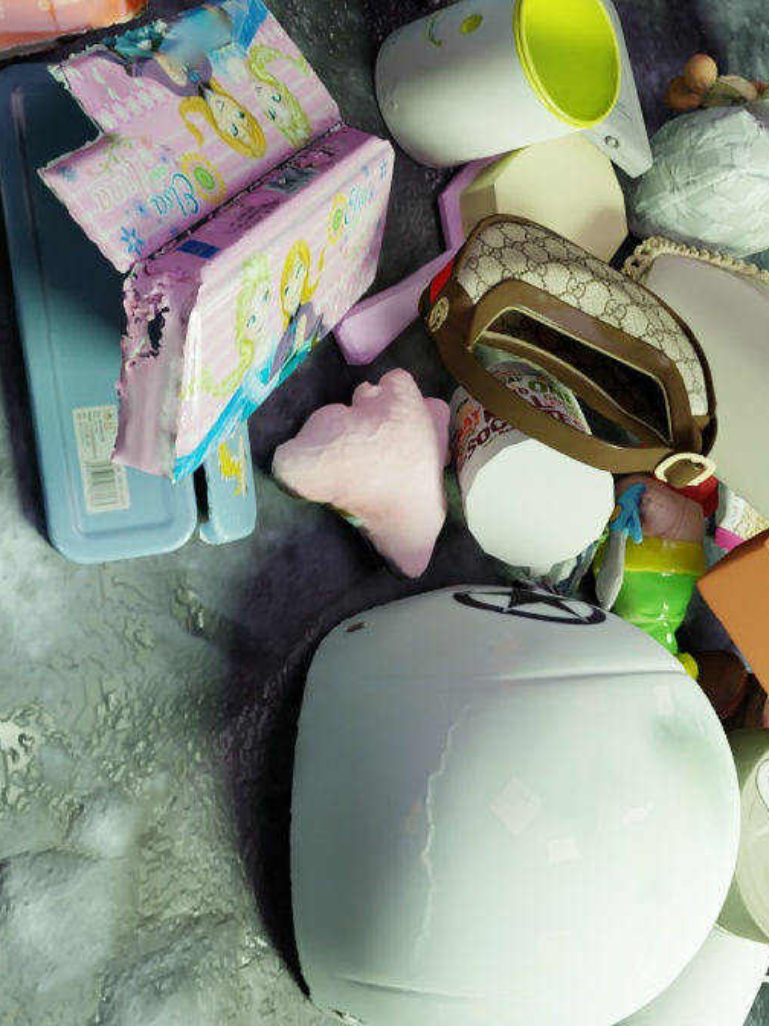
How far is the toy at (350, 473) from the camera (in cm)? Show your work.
Edge pixels: (276, 447), (430, 561)
True span ≈ 9.5 cm
Span in the image = √((430 − 276)² + (561 − 447)²) = 192 px
Focal length ≈ 1400 px
Distance from the camera = focal length × true span ÷ span in the image = 1400 × 9.5 ÷ 192 = 69.3 cm
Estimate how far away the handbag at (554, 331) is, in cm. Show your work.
Edge pixels: (427, 294), (714, 465)
True span ≈ 16.6 cm
Span in the image = √((714 − 427)² + (465 − 294)²) = 334 px
Distance from the camera = focal length × true span ÷ span in the image = 1400 × 16.6 ÷ 334 = 69.6 cm
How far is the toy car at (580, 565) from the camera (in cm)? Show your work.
Edge pixels: (614, 479), (550, 589)
True span ≈ 7.3 cm
Span in the image = √((614 − 550)² + (589 − 479)²) = 127 px
Distance from the camera = focal length × true span ÷ span in the image = 1400 × 7.3 ÷ 127 = 80.5 cm
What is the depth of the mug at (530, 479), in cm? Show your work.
Edge pixels: (487, 354), (580, 559)
True span ≈ 11.8 cm
Span in the image = √((580 − 487)² + (559 − 354)²) = 225 px
Distance from the camera = focal length × true span ÷ span in the image = 1400 × 11.8 ÷ 225 = 73.4 cm
